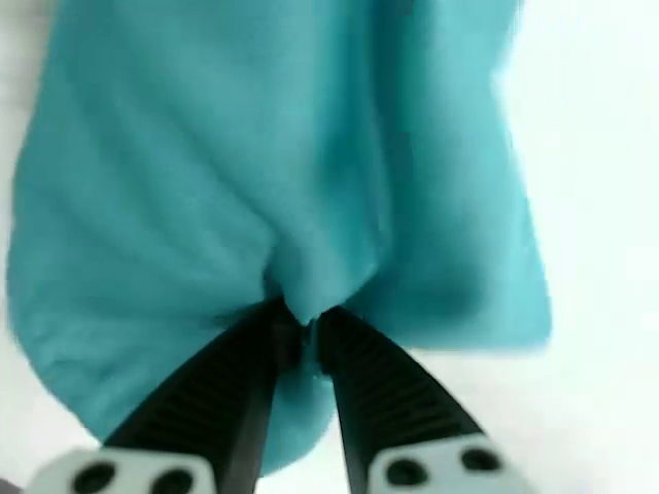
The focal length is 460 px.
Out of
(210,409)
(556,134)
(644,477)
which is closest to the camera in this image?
(210,409)

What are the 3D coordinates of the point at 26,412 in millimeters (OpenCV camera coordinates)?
(-109, 59, 168)

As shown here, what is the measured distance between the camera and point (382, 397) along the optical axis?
9.0cm

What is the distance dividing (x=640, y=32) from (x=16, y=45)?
0.519ft

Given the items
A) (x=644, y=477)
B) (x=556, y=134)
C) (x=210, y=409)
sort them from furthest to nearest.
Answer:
(x=644, y=477), (x=556, y=134), (x=210, y=409)

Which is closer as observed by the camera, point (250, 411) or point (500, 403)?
point (250, 411)

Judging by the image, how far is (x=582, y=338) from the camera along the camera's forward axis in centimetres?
13.7

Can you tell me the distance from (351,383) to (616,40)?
103 millimetres

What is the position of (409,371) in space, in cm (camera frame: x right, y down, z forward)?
(1.7, 2.6, 9.7)

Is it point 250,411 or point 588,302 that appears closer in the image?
point 250,411

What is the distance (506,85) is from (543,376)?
3.39 inches

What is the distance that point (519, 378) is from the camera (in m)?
0.143

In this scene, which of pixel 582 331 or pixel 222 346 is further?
pixel 582 331

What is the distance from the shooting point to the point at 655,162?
0.120 m

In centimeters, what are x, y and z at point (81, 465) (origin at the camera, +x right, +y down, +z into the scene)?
(-3.9, 3.4, 7.3)

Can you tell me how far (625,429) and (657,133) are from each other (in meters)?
0.090

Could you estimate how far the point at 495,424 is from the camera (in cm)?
14.9

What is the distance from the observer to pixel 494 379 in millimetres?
144

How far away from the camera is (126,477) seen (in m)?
0.071

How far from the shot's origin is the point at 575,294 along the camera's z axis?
133 mm

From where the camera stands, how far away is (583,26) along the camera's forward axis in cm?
11.3

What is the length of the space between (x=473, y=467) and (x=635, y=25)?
0.108 metres

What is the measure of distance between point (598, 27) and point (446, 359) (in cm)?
9.8
